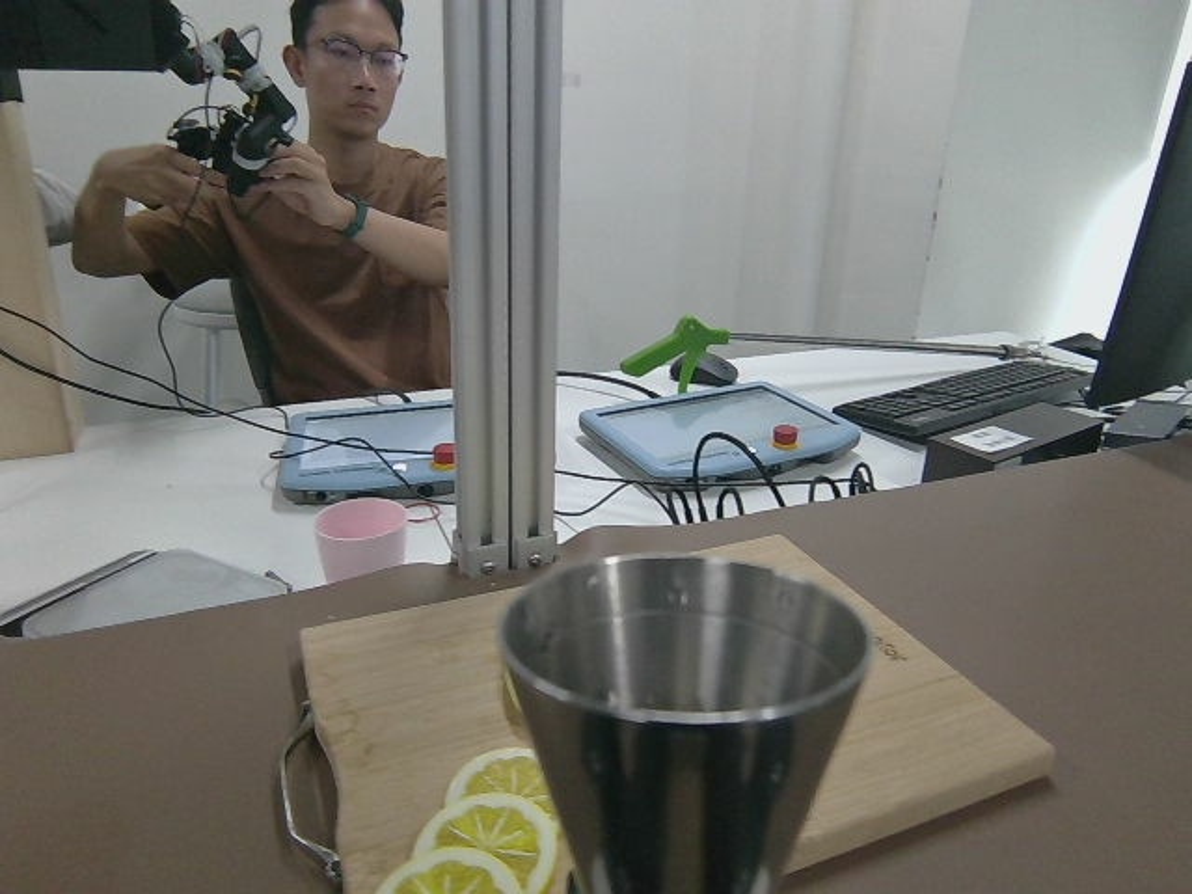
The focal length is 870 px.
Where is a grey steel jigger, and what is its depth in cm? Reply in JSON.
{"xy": [677, 790], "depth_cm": 14.7}
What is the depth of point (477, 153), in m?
0.485
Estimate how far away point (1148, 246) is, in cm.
77.7
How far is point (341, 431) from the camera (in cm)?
104.2
